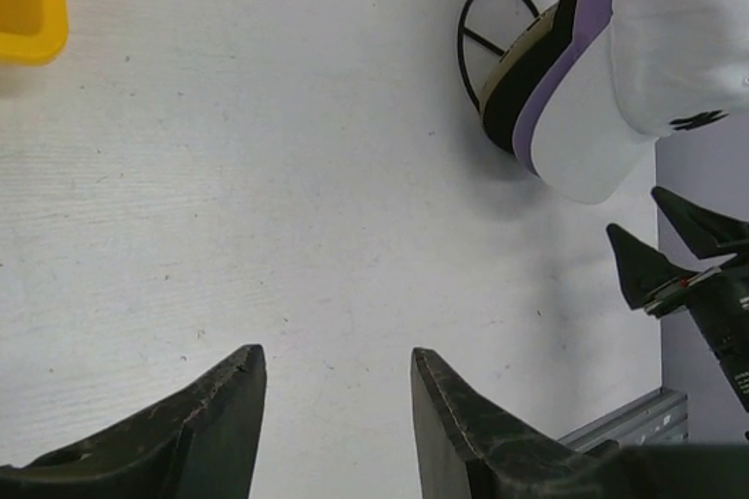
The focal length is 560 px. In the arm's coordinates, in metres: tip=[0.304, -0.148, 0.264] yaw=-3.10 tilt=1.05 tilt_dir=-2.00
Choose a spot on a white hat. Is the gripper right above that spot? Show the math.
White hat: at (683, 41)
Spot straight below the gripper: (106, 324)
Error right in the image ≈ 0.295 m
Error up in the image ≈ 0.182 m
Image right, in the arm's axes = (cos(yaw), sin(yaw)) = (cos(-3.10), sin(-3.10)) = (-0.999, -0.042)
Image up, in the arm's axes = (-sin(yaw), cos(yaw)) = (0.042, -0.999)
Move = error right × image right + error up × image up = 0.295 × (-0.999, -0.042) + 0.182 × (0.042, -0.999) = (-0.287, -0.194) m
Target = tip + move = (0.304, -0.148) + (-0.287, -0.194) = (0.017, -0.342) m
Distance to move = √((-0.287)² + (-0.194)²) = 0.346 m
Lined up (within 0.02 m)? 0.346 ≥ 0.02, so no
